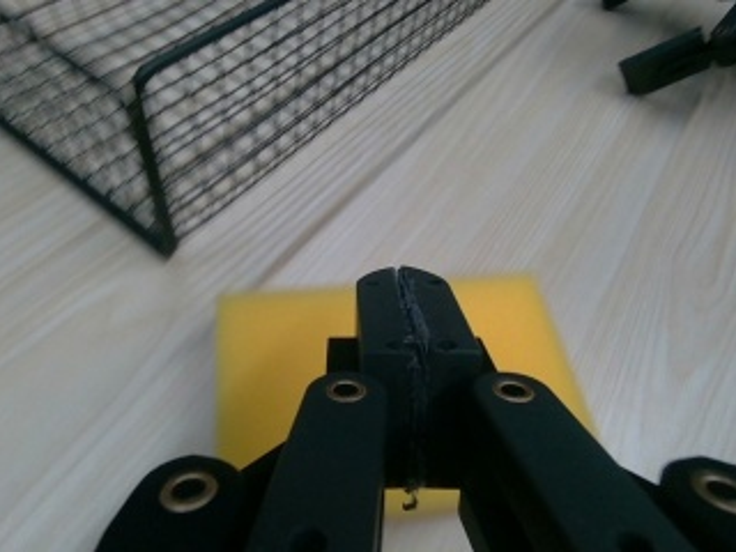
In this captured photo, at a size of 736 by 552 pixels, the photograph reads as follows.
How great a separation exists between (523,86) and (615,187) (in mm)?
82

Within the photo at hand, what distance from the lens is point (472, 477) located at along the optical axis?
7.5 centimetres

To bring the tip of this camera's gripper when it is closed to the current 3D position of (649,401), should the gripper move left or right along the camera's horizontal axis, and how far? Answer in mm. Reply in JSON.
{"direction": "right", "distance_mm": 99}

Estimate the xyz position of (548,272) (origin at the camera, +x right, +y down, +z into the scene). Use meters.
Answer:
(0.077, -0.001, 0.216)

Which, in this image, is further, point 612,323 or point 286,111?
point 286,111

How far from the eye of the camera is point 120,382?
0.17 metres

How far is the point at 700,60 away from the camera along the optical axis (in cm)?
26.9

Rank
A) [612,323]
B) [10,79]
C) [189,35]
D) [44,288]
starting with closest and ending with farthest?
[44,288], [612,323], [10,79], [189,35]

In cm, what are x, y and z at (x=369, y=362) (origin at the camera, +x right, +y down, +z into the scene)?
(0.0, 1.4, 7.9)

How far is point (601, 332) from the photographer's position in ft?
0.66

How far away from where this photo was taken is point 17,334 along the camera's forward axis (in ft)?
0.55

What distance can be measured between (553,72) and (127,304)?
0.27 meters

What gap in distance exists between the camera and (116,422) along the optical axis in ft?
0.52

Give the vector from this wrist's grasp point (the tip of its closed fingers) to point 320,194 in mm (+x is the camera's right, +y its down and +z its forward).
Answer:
(-28, -44, 108)

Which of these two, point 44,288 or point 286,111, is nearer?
point 44,288

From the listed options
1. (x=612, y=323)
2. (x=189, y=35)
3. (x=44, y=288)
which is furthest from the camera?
(x=189, y=35)

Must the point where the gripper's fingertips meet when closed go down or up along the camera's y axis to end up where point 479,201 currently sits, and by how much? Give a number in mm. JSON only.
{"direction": "up", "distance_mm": 42}

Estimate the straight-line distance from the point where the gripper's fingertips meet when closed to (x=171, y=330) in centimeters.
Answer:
10.1

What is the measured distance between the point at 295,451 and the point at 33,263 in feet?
0.57

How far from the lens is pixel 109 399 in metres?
0.16

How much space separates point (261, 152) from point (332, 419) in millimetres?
187

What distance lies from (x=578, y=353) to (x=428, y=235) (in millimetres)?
76

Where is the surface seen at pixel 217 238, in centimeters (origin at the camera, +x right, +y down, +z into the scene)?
(-6.1, -1.5, 20.1)

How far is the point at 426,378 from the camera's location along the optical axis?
0.259ft

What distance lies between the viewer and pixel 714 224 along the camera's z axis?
0.804 feet

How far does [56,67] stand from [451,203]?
20.5 cm

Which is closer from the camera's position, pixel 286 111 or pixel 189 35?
pixel 286 111
